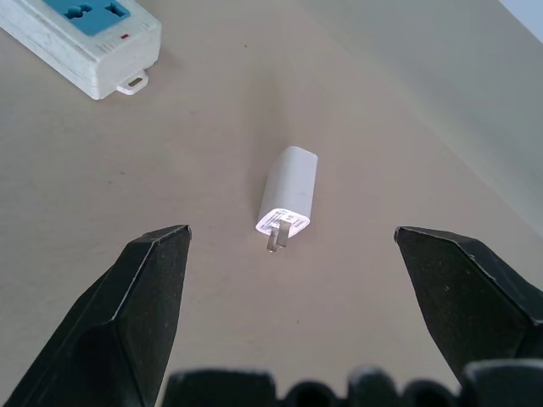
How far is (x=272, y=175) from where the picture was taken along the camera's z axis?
0.721 feet

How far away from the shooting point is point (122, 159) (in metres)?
0.197

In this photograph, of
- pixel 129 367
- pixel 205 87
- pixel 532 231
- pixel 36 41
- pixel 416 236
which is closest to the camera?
pixel 129 367

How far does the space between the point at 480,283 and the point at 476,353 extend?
0.015m

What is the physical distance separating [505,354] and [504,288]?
0.012 meters

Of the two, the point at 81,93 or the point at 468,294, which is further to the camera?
the point at 81,93

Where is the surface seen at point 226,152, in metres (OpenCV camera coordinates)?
(-0.028, -0.035, 0.231)

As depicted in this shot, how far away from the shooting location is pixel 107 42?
0.184 m

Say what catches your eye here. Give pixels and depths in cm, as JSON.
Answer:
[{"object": "white charger", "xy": [288, 191], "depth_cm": 19.4}]

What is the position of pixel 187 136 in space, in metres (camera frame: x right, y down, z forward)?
(-0.053, -0.045, 0.223)

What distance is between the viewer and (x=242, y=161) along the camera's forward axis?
0.768 feet

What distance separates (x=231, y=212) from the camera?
8.49 inches

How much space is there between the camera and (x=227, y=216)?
0.700ft

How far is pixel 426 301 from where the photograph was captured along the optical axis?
86 millimetres

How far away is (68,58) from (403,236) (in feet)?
0.636

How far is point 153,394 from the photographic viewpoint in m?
0.070

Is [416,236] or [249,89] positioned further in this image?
[249,89]
